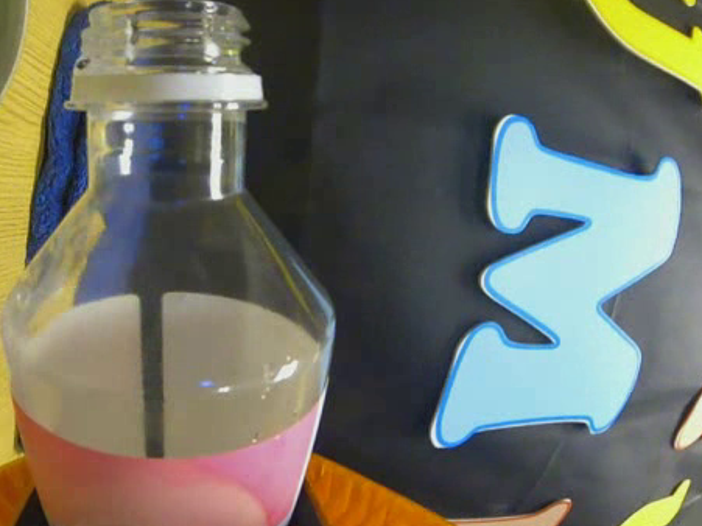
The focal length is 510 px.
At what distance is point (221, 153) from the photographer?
0.078m

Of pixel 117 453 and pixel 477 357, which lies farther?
pixel 477 357

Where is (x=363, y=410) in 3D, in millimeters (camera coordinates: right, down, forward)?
(20, 159, 468)

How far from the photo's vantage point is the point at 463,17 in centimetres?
41.6

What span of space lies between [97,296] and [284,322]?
30 millimetres

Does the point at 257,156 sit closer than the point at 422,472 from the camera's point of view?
Yes

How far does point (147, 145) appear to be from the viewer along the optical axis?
0.234 ft

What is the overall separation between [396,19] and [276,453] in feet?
1.420

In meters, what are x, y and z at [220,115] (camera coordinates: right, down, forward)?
(-0.020, -0.027, 0.075)

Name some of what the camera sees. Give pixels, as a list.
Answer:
- clear water bottle (167, 321)

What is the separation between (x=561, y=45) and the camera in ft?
1.457

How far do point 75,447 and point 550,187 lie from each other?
1.569ft

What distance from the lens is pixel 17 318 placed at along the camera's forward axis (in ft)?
0.221

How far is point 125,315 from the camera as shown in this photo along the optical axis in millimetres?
67

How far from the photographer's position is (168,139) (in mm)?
72

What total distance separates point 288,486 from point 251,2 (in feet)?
1.403

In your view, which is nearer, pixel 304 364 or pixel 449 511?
pixel 304 364

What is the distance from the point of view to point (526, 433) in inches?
21.02
